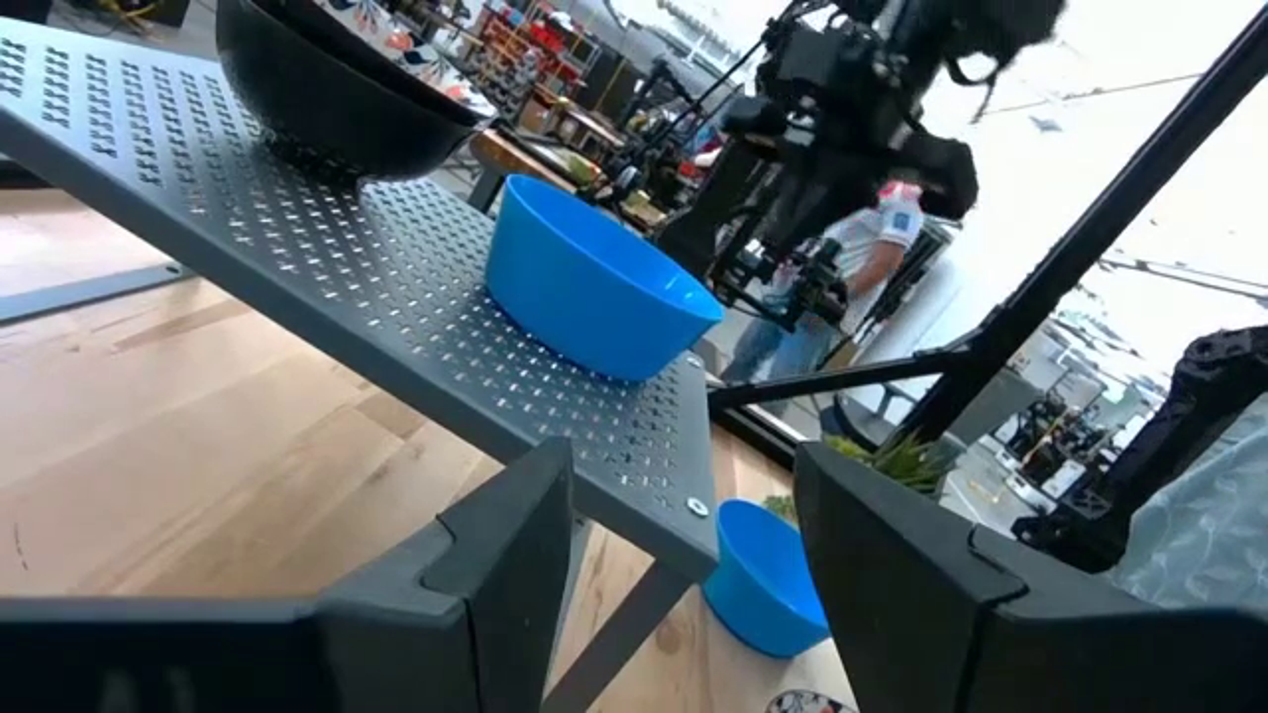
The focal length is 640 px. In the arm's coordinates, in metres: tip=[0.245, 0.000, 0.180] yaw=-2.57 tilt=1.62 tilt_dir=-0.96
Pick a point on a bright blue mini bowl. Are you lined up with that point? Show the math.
Bright blue mini bowl: at (587, 286)
Where the gripper would land if lowered vertically: below the picture
Gap right in the picture ≈ -0.030 m
Gap up in the picture ≈ 0.162 m
Picture right, in the arm's axes = (cos(yaw), sin(yaw)) = (cos(-2.57), sin(-2.57)) = (-0.841, -0.541)
Picture up, in the arm's axes = (-sin(yaw), cos(yaw)) = (0.541, -0.841)
Move = gap right × picture right + gap up × picture up = -0.030 × (-0.841, -0.541) + 0.162 × (0.541, -0.841) = (0.113, -0.120) m
Target = tip + move = (0.245, 0.000) + (0.113, -0.120) = (0.358, -0.120) m
Distance to move = √(0.113² + (-0.120)²) = 0.165 m
Lined up (within 0.02 m)? 0.165 ≥ 0.02, so no
